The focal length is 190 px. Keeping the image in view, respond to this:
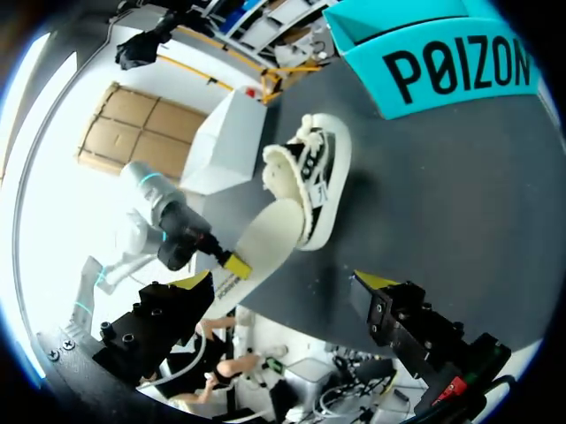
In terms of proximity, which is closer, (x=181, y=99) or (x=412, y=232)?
(x=412, y=232)

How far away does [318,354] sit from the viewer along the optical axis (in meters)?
0.872

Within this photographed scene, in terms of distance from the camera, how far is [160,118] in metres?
1.253

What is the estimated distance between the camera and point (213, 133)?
801mm

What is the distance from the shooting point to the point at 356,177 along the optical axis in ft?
0.975

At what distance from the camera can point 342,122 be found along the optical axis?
1.133 feet

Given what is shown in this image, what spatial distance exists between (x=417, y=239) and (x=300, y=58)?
8.064 ft

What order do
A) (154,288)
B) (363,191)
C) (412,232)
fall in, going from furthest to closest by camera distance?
1. (363,191)
2. (412,232)
3. (154,288)

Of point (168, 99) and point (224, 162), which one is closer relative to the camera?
point (224, 162)

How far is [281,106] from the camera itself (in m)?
0.538

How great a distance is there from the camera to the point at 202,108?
1.632 metres

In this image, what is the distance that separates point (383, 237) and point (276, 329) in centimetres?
137.8

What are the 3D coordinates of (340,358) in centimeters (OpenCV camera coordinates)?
(31.1, 80.3, 73.7)

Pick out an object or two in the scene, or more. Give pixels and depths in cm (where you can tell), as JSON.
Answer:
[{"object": "teal shoebox", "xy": [442, 57]}, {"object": "shoe", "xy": [314, 177], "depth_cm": 27.6}]

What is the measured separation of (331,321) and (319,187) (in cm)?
22.1

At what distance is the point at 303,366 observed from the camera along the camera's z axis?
778 mm

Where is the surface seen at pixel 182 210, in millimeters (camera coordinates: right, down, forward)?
(-174, 2, 292)

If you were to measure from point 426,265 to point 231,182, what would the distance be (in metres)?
0.569
